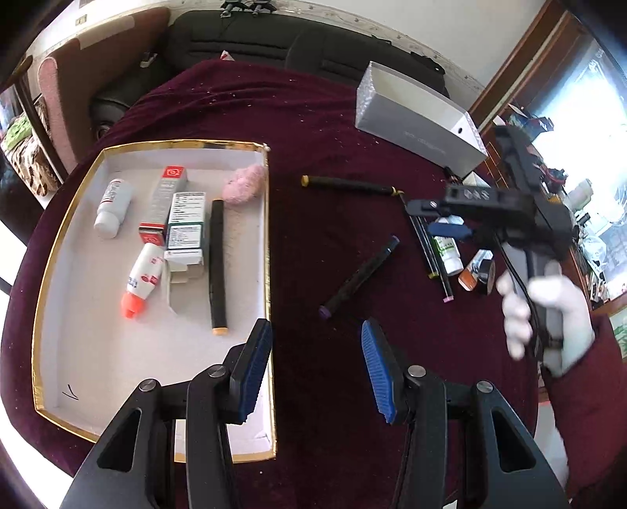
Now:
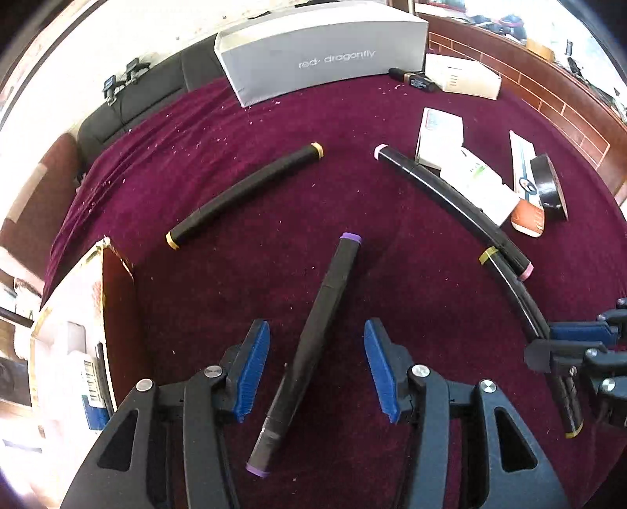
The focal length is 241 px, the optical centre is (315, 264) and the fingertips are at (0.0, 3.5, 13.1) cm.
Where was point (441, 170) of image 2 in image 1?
[437, 238]
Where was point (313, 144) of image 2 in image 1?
[393, 188]
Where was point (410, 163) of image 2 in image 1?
[427, 227]
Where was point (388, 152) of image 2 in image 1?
[422, 216]
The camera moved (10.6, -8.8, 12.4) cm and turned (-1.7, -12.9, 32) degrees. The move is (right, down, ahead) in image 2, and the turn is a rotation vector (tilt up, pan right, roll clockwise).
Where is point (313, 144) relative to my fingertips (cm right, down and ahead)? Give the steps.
Match in image 1: (393, 188)
Lens distortion: small
With the camera's turn undone = (393, 188) rotated by (1.7, 12.9, -32) degrees = (395, 126)
Shift in x = 395 - 313 = 82 px
Pixels from centre = 395 - 315 = 80 px
Depth = (focal length * move right - pixels from centre * move ahead) / shift = (241 * 10.6 - 80 * 12.4) / 82 = (2554.6 - 992) / 82 = 1562.6 / 82 = 19.1 cm
Right of the camera: about -0.1 cm
Down from the camera: about -10.5 cm
Offset = (right, down, depth) - fingertips = (-0.1, -10.5, 19.1) - (0.0, 3.5, 13.1) = (-0.1, -14.0, 6.0) cm
Between the fingers? no
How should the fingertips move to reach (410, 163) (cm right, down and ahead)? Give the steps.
Match in image 1: (427, 227)
Lens distortion: too large to triangulate
Depth by eye: about 15.5 cm
Right of the camera: about 6.9 cm
Down from the camera: about -7.4 cm
Offset = (right, down, depth) - fingertips = (6.9, -7.4, 15.5) - (0.0, 3.5, 13.1) = (6.9, -10.9, 2.4) cm
Between the fingers? no
